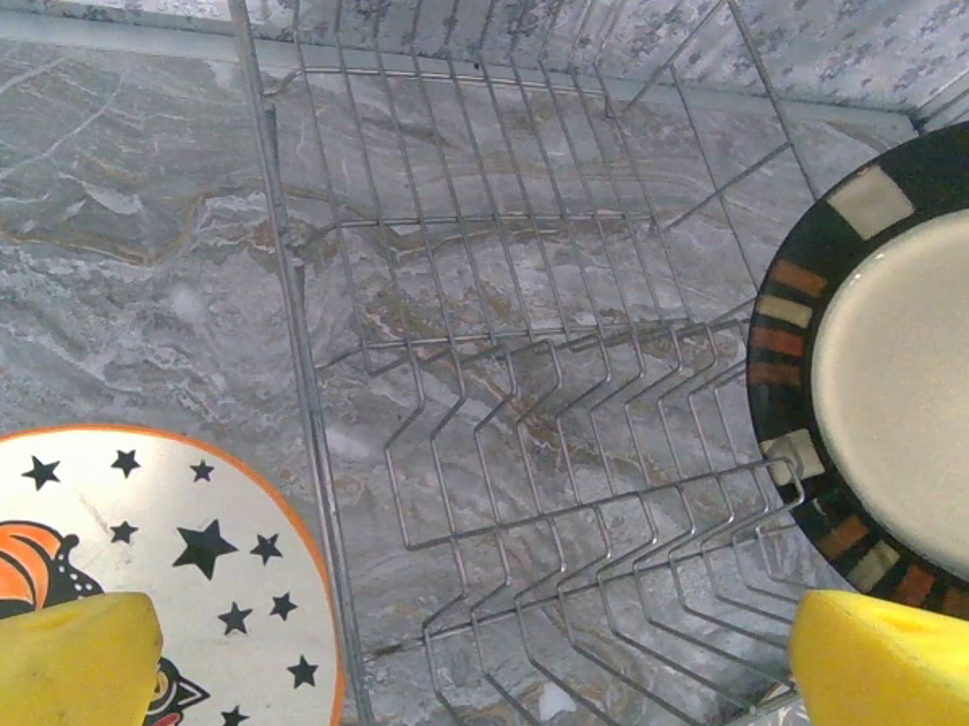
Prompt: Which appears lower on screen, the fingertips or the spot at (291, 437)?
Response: the fingertips

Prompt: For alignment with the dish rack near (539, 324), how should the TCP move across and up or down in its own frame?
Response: 2 inches right, then 3 inches down

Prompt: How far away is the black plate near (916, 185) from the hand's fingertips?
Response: around 11 inches

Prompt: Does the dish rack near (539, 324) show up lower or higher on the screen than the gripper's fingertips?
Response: higher

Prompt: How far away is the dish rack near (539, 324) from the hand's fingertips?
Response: around 13 inches

